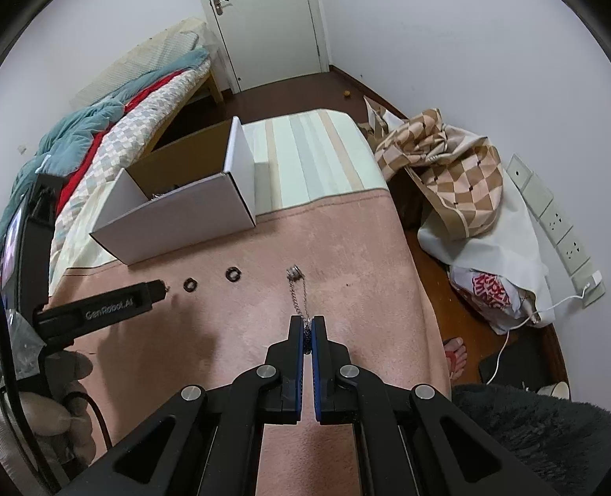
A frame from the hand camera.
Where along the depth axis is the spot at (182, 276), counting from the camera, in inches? about 8.6 in
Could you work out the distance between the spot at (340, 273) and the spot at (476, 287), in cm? about 45.6 cm
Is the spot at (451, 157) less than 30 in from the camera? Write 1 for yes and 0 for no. 1
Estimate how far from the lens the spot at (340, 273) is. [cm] about 19.3 cm
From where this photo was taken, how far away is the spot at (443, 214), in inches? about 18.5 in
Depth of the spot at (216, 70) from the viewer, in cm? about 168.4 cm
